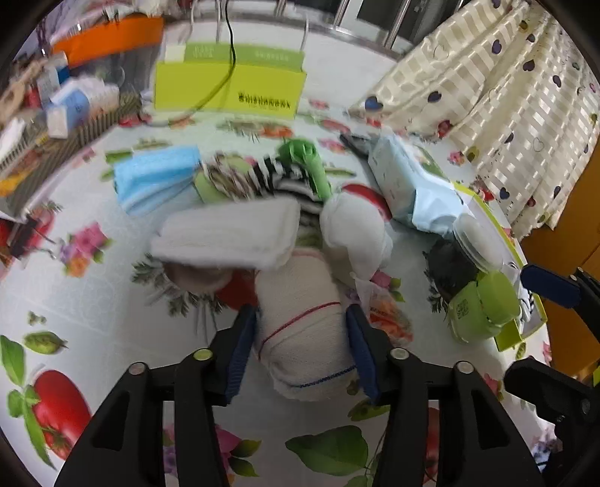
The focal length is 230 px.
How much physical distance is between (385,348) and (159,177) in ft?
0.665

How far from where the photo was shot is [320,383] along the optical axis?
0.293 feet

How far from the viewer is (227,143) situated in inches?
10.42

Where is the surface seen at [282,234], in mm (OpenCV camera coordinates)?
(-8, -8, 113)

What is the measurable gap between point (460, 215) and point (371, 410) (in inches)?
7.37

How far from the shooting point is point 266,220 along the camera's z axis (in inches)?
4.54

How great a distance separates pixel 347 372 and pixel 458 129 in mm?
721

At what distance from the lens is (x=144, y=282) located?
132 millimetres

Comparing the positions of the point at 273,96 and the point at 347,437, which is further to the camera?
the point at 273,96

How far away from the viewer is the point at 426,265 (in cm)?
21.6

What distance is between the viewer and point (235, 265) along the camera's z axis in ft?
0.351

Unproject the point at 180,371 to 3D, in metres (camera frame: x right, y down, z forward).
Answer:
(-0.040, 0.041, 0.063)

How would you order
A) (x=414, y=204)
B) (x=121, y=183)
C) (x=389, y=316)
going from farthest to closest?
(x=414, y=204)
(x=121, y=183)
(x=389, y=316)

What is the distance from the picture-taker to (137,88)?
358mm

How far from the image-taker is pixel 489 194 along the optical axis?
0.377 m

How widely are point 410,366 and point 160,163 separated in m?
0.219

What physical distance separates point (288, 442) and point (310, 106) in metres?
0.582

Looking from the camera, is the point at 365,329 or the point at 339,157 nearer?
the point at 365,329

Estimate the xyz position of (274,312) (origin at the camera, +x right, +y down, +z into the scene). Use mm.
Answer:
(-11, 27, 99)

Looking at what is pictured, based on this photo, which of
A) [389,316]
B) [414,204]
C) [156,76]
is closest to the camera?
[389,316]

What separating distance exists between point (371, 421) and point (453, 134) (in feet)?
2.384

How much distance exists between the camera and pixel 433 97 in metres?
0.410

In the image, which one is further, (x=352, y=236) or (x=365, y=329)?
(x=352, y=236)
